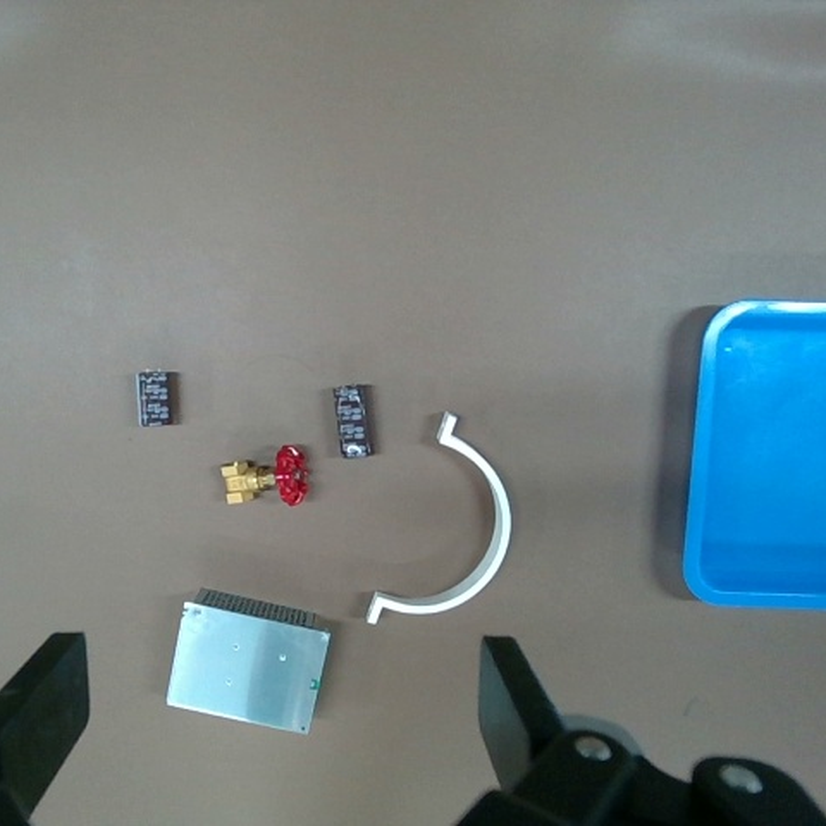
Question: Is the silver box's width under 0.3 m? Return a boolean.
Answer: true

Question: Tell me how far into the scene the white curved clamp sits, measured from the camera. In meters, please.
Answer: 0.585 m

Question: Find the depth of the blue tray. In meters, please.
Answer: 0.589 m

